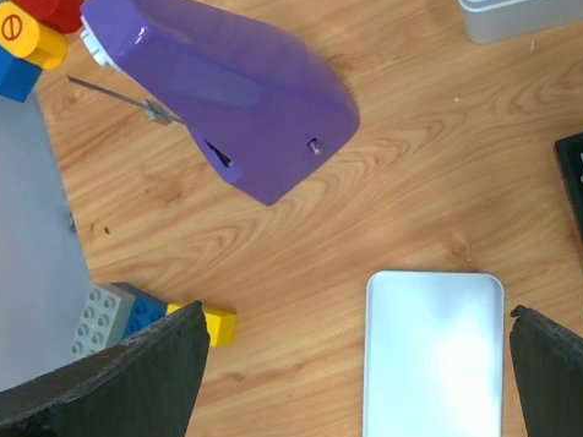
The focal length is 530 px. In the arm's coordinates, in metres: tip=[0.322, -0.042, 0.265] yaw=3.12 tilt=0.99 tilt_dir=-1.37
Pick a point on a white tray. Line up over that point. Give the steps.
White tray: at (435, 340)
Going straight down, the gripper lands at: (463, 300)
Offset right in the image ≈ -0.020 m
Offset up in the image ≈ -0.029 m
Image right, in the arm's axes = (cos(yaw), sin(yaw)) = (cos(3.12), sin(3.12)) = (-1.000, 0.022)
Image up, in the arm's axes = (-sin(yaw), cos(yaw)) = (-0.022, -1.000)
Move = offset right · image right + offset up · image up = -0.020 · (-1.000, 0.022) + (-0.029) · (-0.022, -1.000) = (0.021, 0.029) m
Target = tip + move = (0.322, -0.042) + (0.021, 0.029) = (0.343, -0.013) m
Distance to move = √(0.021² + 0.029²) = 0.036 m
Already lined up (within 0.02 m)? 0.036 ≥ 0.02, so no
